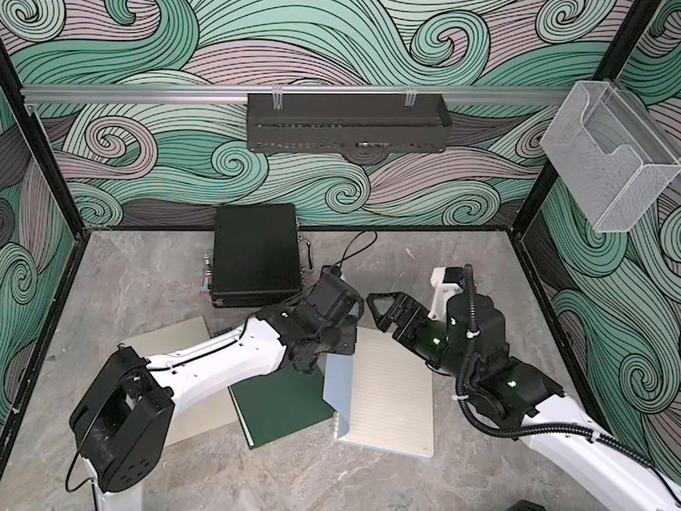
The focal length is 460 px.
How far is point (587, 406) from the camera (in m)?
0.949
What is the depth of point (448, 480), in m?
0.829
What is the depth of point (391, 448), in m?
0.863
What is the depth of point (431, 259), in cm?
116.9
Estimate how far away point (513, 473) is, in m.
0.838
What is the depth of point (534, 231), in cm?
122.3
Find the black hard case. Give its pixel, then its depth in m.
(254, 245), 1.181 m
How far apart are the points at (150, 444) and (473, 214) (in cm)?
107.7
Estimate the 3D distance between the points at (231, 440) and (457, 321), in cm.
51.1
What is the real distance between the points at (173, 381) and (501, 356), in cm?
40.5
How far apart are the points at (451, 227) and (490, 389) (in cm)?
80.3
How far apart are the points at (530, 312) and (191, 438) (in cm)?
80.0
